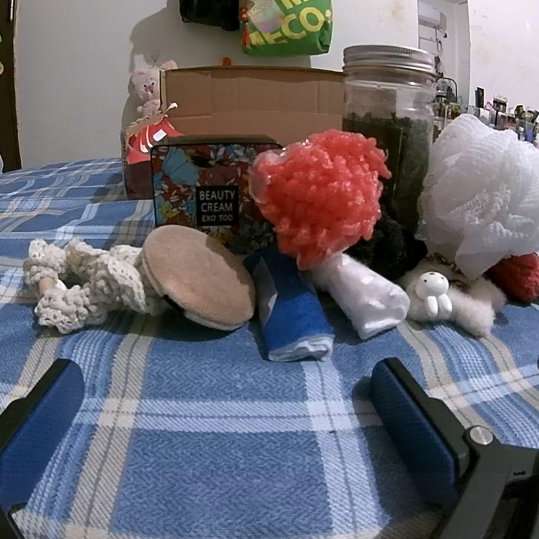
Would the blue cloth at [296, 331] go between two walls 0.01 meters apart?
No

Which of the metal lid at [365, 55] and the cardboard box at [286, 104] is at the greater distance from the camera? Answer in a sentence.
Of the metal lid at [365, 55] and the cardboard box at [286, 104], the one sitting further away is the cardboard box.

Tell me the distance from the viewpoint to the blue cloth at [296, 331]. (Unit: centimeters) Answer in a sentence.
The blue cloth at [296, 331] lies at roughly 12.3 centimeters from the camera.

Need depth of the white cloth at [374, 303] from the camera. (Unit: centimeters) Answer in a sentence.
The white cloth at [374, 303] has a depth from the camera of 12.6 centimeters.

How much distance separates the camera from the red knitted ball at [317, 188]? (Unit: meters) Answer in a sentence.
The distance between the lens and the red knitted ball at [317, 188] is 0.124 meters.

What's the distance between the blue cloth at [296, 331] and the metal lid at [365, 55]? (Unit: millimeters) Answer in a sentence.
Between the blue cloth at [296, 331] and the metal lid at [365, 55], the distance is 149 millimeters.

